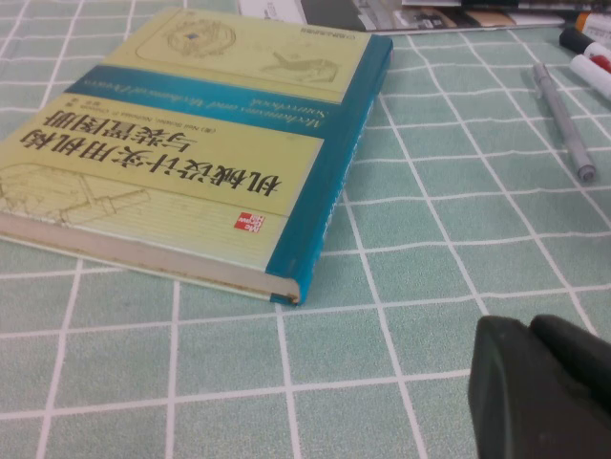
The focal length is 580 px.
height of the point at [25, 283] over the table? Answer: 0.0 centimeters
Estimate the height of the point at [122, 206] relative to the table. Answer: 2.2 centimeters
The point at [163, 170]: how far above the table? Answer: 2.3 centimeters
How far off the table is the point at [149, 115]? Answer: 2.5 centimeters
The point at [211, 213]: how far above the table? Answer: 2.2 centimeters
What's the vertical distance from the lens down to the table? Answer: 21.6 centimeters
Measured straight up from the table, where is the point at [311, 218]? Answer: 2.1 centimeters
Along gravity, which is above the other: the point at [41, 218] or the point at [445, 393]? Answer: the point at [41, 218]
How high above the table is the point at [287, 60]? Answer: 2.5 centimeters
